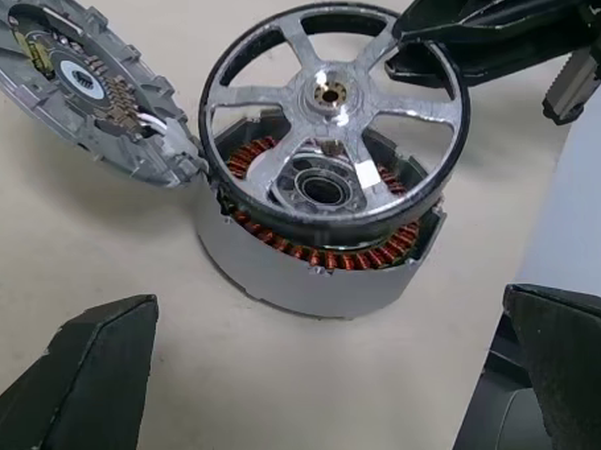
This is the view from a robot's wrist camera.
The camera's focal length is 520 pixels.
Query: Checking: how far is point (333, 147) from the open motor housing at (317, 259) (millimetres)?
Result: 34
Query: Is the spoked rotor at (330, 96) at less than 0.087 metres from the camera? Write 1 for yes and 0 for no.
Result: 0
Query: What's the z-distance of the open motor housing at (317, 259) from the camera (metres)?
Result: 0.162
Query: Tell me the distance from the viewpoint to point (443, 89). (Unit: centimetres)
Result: 17.6
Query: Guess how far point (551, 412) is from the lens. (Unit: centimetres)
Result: 8.9
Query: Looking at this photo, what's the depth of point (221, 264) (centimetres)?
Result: 17.9
